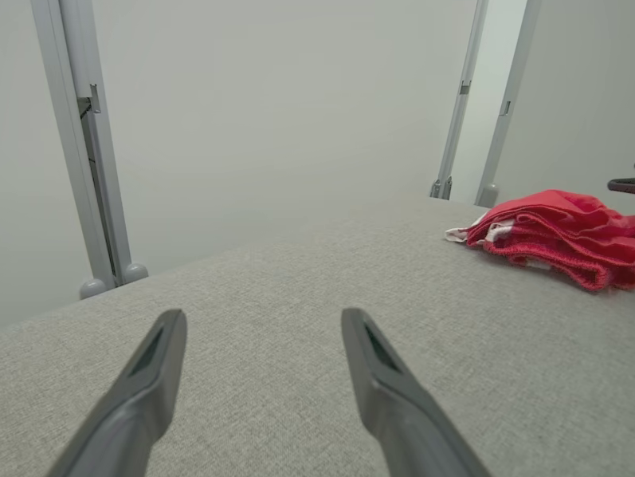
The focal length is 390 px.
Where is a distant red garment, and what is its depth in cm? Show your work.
Position in the image: (567, 234)
Edge pixels: (551, 268), (577, 194)
Size in the image = √((577 − 551)² + (268 − 194)²) = 78 px
Physical size ≈ 6.5 cm
Depth = focal length × physical size ÷ size in the image = 390 × 6.5 ÷ 78 = 32.5 cm
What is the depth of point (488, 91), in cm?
102.7
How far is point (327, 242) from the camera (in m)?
0.404
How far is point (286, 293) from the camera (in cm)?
29.7
